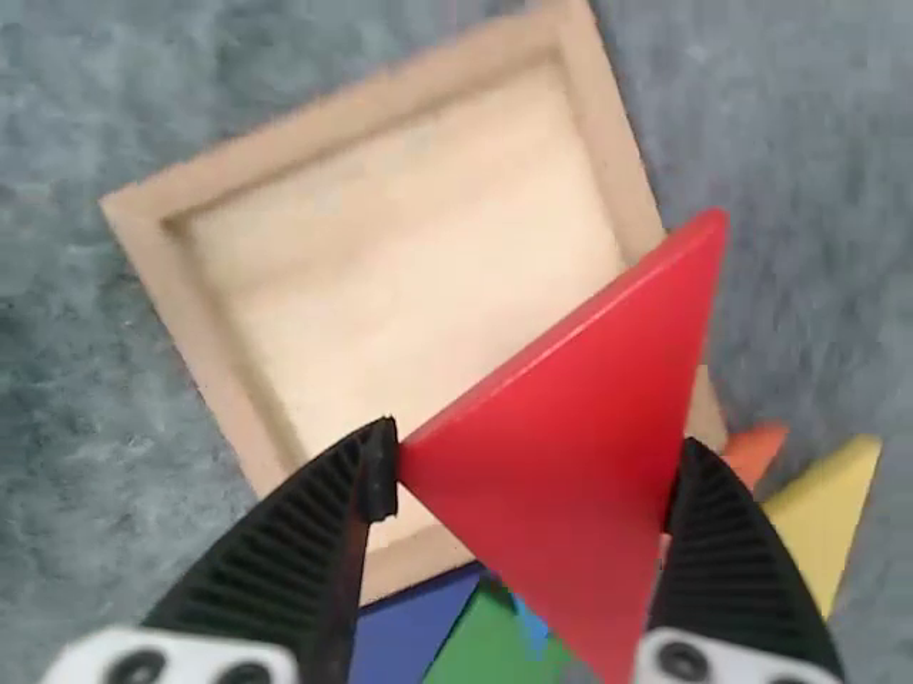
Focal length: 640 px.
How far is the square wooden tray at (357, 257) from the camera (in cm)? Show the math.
Physical size ≈ 12.7 cm
Opposite edges: (180, 349), (634, 142)
Size in the image = sqrt((634 - 180)^2 + (349 - 142)^2) = 499 px
Distance = focal length * physical size / size in the image = 640 * 12.7 / 499 = 16.3 cm
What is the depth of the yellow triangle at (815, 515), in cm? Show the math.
Physical size ≈ 2.8 cm
Opposite edges: (767, 501), (854, 528)
Size in the image = sqrt((854 - 767)^2 + (528 - 501)^2) = 91 px
Distance = focal length * physical size / size in the image = 640 * 2.8 / 91 = 19.7 cm
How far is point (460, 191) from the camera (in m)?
0.166
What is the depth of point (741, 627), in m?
0.081
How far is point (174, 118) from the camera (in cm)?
16.0
